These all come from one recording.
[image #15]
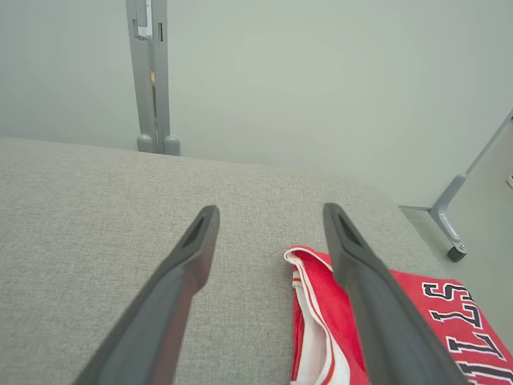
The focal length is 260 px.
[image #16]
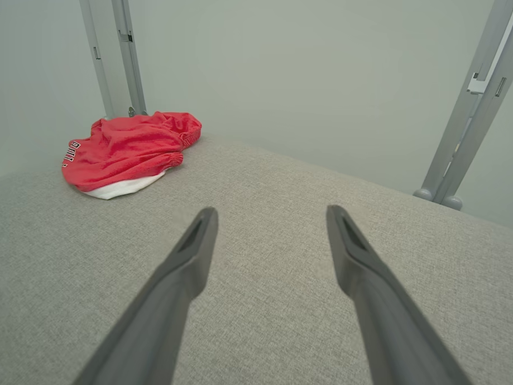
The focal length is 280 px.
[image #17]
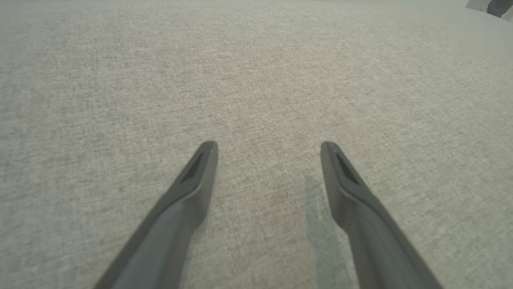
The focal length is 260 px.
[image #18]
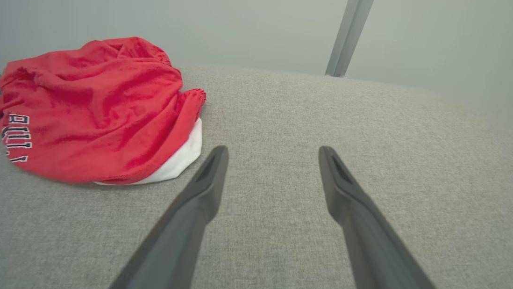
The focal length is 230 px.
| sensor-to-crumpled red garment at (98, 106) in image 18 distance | 206 mm |
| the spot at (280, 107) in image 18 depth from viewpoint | 284 mm |
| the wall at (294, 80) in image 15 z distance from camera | 631 mm |
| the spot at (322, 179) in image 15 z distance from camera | 444 mm |
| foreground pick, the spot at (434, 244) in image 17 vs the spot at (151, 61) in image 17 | the spot at (434, 244) in image 17 |
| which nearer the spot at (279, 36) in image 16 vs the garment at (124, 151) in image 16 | the garment at (124, 151) in image 16 |
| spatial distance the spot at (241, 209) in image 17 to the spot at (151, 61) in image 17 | 106 mm |
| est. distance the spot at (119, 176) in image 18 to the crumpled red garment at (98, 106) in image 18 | 80 mm |
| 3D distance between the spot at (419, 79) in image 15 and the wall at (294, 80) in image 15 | 317 mm |
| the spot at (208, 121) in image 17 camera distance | 126 mm |
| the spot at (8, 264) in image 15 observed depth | 222 mm |
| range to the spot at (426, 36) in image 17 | 256 mm |
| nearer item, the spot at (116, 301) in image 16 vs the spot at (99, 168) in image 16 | the spot at (116, 301) in image 16 |
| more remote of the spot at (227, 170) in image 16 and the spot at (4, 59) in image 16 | the spot at (4, 59) in image 16 |
